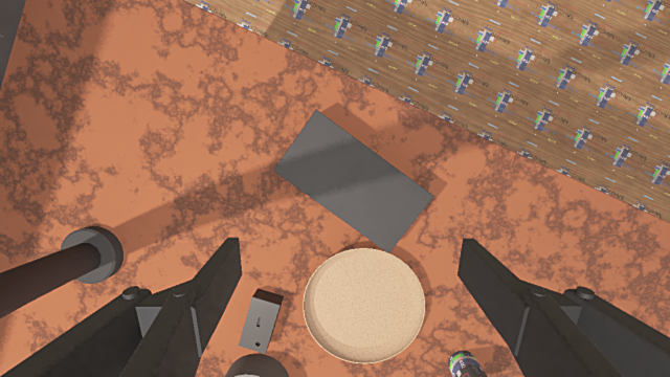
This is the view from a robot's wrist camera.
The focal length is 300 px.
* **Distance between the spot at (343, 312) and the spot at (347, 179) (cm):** 22.2
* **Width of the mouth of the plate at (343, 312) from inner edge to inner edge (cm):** 18.5
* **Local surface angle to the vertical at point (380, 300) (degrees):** 90
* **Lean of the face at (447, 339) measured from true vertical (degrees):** 90
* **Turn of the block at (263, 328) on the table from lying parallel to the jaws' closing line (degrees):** 73
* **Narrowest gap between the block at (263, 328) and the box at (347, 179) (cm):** 16.6
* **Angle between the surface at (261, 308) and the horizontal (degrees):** 0
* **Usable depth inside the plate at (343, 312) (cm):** 1.7
